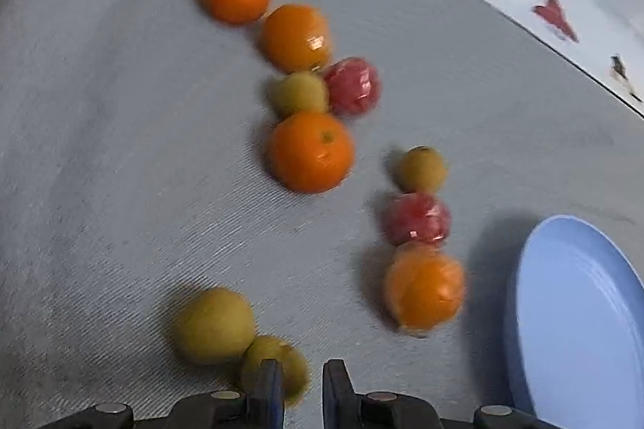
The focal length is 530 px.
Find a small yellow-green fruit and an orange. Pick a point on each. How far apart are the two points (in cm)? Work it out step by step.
Small yellow-green fruit: at (213, 329), depth ≈ 17.7 cm
Orange: at (311, 150), depth ≈ 22.8 cm
Gap across the image ≈ 7.8 cm
Depth gap = 22.8 − 17.7 = 5.1 cm
Total distance = √(gap across the image² + depth gap²) = √(7.8² + 5.1²) = 9.3 cm
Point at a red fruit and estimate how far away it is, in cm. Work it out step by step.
Location: (354, 80)
Edge pixels: (346, 57), (359, 114)
Span in pixels = √((359 − 346)² + (114 − 57)²) = 58 px
Physical span ≈ 3.2 cm
Depth = focal length × physical span ÷ span in pixels = 530 × 3.2 ÷ 58 = 29.2 cm
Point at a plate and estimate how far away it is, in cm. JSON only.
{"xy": [582, 319], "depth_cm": 32.0}
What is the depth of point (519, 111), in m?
0.398
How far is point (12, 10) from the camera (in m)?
0.181
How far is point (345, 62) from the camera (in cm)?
27.0
